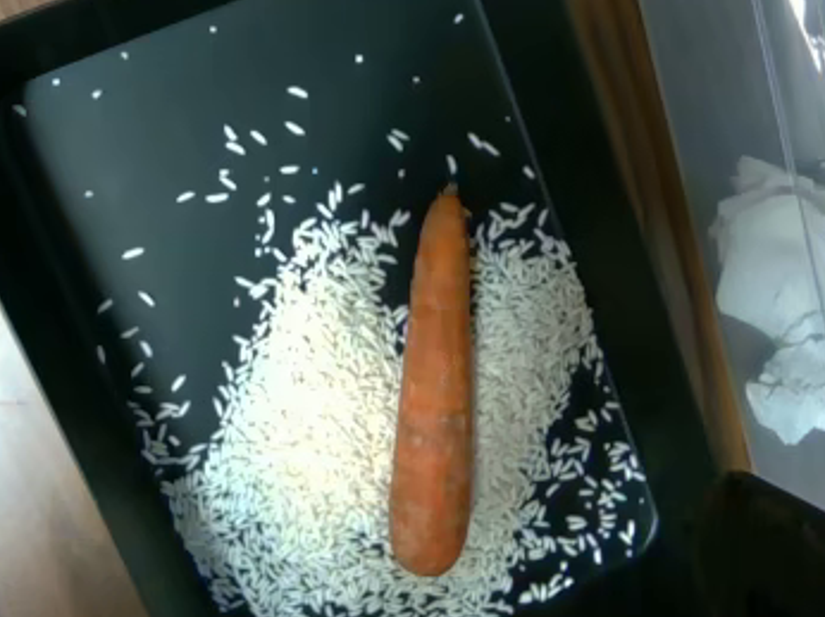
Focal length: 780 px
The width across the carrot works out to 2.2 cm.
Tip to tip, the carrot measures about 13.2 cm.
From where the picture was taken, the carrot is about 25.5 cm away.
